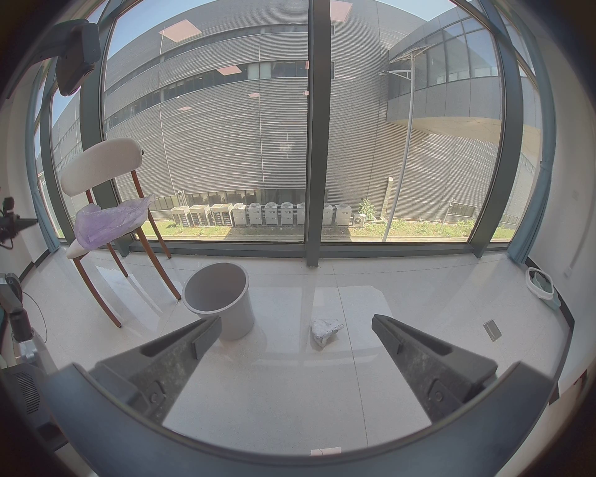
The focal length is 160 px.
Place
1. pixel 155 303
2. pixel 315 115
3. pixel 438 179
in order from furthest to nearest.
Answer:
pixel 438 179, pixel 155 303, pixel 315 115

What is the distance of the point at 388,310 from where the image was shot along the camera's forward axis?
63.1 cm

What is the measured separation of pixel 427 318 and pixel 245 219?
3.567 ft

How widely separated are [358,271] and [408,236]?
1.575ft

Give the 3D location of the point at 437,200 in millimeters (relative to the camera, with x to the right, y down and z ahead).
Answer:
(914, -250, 830)

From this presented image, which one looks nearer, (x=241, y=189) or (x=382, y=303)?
(x=382, y=303)

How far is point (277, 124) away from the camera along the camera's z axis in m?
0.660

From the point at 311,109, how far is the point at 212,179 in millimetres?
620

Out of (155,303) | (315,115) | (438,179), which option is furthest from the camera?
(438,179)

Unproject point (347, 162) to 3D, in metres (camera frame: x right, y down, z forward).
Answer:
(0.254, -0.386, 0.750)

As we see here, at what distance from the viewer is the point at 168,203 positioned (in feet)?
2.857

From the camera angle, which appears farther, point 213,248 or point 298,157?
point 213,248

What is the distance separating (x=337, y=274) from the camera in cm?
84.3

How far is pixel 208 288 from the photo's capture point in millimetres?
557

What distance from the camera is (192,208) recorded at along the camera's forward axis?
2.938 feet

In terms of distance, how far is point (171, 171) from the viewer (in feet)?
2.515

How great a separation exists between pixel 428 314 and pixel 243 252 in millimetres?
1040

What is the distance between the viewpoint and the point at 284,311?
0.661m

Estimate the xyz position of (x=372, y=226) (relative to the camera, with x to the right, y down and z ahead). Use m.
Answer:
(0.460, -0.078, 0.942)

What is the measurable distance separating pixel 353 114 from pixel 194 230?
114.8cm

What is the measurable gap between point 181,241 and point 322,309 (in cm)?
101.9

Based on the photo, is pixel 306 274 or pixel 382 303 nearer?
pixel 382 303

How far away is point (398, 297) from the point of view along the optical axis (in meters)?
0.686
